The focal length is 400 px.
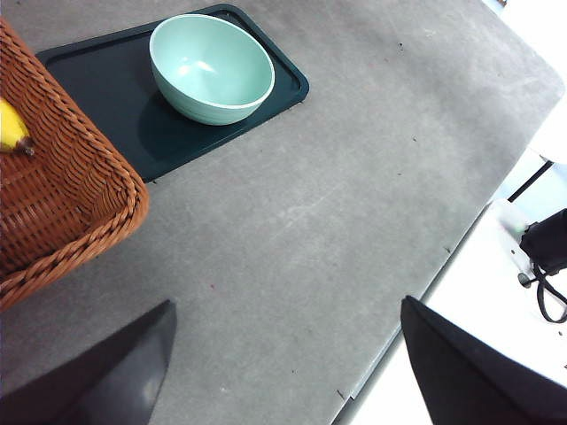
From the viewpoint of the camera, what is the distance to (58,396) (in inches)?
2.92

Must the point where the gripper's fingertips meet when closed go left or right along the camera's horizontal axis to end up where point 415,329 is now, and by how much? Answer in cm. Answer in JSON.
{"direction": "right", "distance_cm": 3.3}

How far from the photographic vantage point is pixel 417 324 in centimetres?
10.6

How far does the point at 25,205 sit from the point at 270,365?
0.748 feet

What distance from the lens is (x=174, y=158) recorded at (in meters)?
0.384

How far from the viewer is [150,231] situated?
346 millimetres

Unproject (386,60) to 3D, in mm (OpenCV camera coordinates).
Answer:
(146, -231, 611)

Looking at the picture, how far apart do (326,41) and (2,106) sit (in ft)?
1.377

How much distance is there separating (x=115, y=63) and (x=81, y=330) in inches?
10.59

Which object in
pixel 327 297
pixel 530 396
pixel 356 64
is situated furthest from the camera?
pixel 356 64

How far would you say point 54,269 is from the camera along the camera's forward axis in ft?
0.816

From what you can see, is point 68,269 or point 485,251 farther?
point 485,251

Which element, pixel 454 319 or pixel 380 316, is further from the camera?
pixel 454 319

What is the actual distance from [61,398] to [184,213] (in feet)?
0.981

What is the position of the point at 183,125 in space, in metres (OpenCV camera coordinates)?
(-0.108, -0.089, 0.408)

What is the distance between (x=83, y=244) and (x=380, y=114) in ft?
1.346

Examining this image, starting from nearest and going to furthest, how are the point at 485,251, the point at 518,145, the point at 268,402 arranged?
the point at 268,402 → the point at 485,251 → the point at 518,145

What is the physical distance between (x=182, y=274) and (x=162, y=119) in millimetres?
163

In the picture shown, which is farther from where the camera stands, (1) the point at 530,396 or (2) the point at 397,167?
(2) the point at 397,167

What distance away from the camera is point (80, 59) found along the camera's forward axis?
0.398 metres

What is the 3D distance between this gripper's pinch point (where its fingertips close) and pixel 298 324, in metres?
0.243

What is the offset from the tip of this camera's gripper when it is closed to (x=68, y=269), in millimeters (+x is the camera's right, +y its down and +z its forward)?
(-141, 6, 132)

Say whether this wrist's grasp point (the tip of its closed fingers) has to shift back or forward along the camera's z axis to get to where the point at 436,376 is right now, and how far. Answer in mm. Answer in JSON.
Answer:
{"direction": "back", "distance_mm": 25}

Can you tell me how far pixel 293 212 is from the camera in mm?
412

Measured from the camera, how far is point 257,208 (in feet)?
1.304

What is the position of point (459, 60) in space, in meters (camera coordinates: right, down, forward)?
(0.291, -0.263, 0.696)

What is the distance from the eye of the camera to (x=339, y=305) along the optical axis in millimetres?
380
